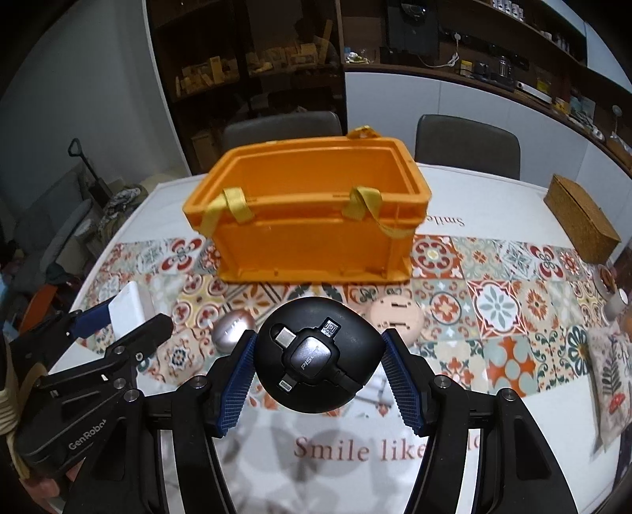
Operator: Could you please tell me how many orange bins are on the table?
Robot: There is one orange bin on the table.
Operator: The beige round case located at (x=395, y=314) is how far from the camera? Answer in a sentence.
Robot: As far as I can tell, the beige round case located at (x=395, y=314) is 27.0 cm from the camera.
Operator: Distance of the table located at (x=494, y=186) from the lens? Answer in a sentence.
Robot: The table located at (x=494, y=186) appears at a camera distance of 50.5 cm.
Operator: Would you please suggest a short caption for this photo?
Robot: Gripper holding a round black device
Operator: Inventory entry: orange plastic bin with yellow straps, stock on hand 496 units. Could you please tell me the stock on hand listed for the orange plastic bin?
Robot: The stock on hand listed is 496 units.
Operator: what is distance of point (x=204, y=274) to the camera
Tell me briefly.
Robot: The depth of point (x=204, y=274) is 38.6 cm.
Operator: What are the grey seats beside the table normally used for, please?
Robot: Sitting on
